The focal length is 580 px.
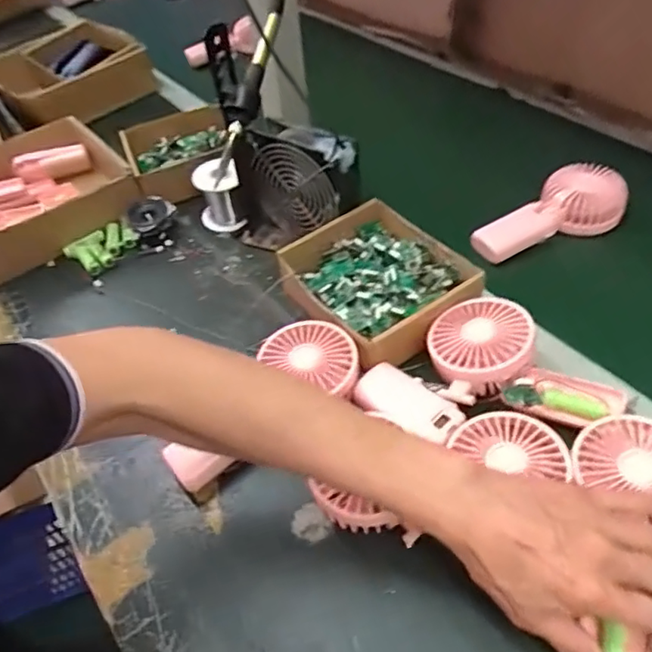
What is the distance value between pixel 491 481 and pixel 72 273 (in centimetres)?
52.6

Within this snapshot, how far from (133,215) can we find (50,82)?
0.36m

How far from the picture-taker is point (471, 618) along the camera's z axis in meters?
0.41

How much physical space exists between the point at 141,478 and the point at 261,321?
7.72 inches

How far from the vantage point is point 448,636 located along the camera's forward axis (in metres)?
0.41

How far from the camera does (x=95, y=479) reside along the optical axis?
0.49m

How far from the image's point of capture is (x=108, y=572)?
0.44m

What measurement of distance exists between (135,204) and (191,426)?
1.456ft

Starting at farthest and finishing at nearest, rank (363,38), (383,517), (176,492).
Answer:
(363,38) > (176,492) > (383,517)

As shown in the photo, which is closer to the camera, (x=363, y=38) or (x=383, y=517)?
(x=383, y=517)

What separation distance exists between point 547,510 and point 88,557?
33.9cm

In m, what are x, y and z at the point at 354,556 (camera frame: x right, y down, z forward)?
(0.021, 0.173, 0.434)

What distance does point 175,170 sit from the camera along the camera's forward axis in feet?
2.34

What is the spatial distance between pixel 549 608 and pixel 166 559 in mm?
271

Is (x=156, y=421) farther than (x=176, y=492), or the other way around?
(x=176, y=492)

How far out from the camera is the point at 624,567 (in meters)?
0.34

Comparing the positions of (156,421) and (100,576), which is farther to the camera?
(100,576)

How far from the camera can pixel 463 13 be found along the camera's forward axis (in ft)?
2.85

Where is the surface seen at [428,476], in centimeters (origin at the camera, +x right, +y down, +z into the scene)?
(6.3, 9.3, 35.5)

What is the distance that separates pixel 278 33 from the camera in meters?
0.56

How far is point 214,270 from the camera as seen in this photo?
647 millimetres

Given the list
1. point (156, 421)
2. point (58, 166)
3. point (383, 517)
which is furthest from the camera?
point (58, 166)

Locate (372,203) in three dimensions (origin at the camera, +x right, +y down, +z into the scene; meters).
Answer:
(0.049, -0.130, 0.614)
